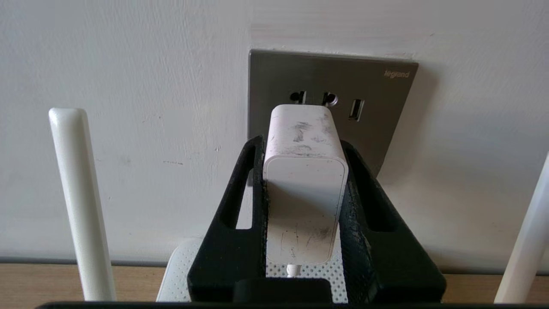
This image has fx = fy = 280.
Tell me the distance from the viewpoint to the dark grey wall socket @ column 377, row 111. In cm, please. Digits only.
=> 15.9
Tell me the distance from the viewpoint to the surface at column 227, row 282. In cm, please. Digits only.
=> 6.5
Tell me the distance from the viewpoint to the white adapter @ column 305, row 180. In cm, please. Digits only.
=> 9.9
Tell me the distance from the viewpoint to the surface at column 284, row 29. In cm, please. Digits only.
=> 14.3
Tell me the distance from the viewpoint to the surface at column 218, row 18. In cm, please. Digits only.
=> 14.0
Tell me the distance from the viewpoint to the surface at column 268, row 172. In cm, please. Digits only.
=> 9.8
